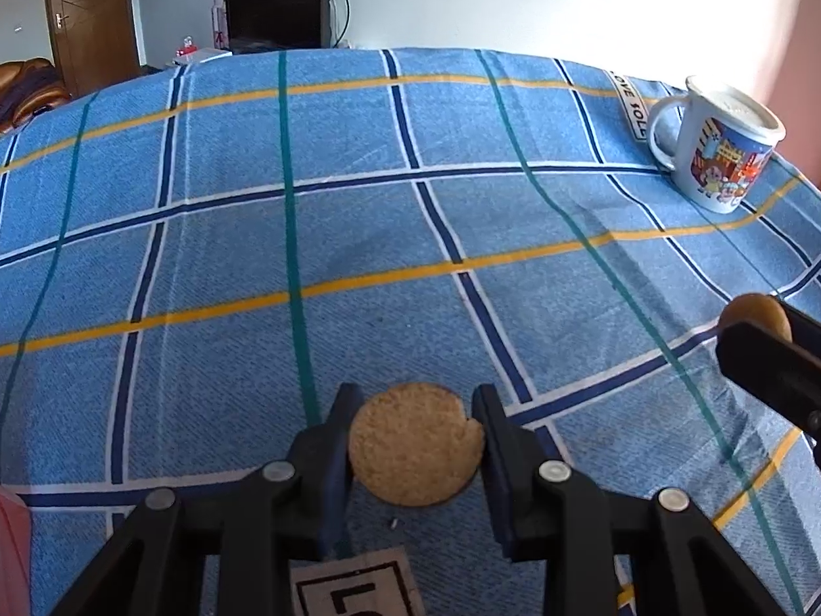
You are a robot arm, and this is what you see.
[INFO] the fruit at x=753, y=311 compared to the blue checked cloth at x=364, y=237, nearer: The fruit
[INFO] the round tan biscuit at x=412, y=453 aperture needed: 33mm
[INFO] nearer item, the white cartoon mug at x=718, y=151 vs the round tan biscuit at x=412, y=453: The round tan biscuit
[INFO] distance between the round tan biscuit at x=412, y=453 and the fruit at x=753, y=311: 105mm
